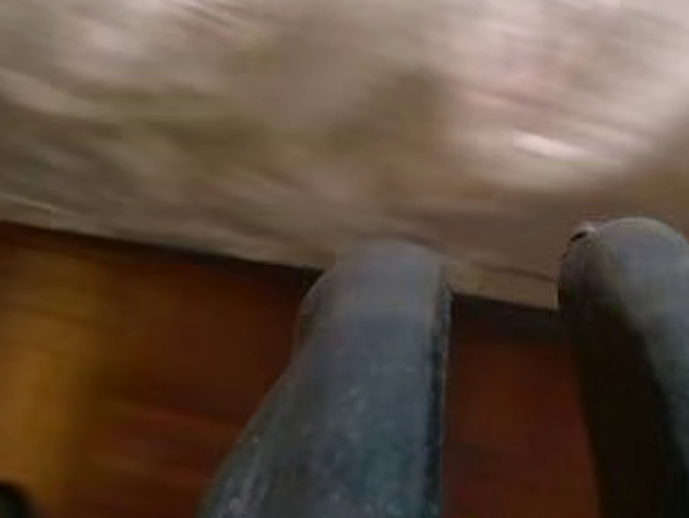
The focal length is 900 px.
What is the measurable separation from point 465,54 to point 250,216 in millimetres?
145

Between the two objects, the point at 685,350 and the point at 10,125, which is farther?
the point at 10,125

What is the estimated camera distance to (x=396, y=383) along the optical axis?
6.6cm

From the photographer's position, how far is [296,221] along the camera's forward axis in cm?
38.5

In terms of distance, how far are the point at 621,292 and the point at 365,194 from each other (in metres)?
0.277

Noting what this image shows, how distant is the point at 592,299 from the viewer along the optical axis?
0.276 ft

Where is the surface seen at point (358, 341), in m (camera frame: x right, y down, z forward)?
(0.001, 0.006, 0.071)

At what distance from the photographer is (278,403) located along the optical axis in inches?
2.67

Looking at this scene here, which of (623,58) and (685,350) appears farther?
(623,58)

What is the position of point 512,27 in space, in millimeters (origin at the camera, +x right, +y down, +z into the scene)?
(53, -74, 275)

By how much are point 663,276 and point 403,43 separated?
218 millimetres

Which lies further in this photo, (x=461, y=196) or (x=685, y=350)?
(x=461, y=196)

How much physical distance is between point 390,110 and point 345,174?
0.051 metres

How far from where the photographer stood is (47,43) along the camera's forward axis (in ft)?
1.009

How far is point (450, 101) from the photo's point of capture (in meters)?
0.289

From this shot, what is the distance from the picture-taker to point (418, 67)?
0.936 ft

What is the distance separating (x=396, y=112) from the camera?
0.972ft

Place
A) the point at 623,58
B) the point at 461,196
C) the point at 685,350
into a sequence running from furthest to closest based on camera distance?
1. the point at 461,196
2. the point at 623,58
3. the point at 685,350

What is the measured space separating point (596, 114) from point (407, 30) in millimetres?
68

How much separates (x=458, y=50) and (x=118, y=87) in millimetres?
118

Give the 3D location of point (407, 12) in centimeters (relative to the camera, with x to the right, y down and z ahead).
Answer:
(2.0, -7.9, 27.9)

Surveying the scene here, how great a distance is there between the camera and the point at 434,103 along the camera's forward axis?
29.1 centimetres

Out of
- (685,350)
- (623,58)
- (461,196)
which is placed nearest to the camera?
(685,350)
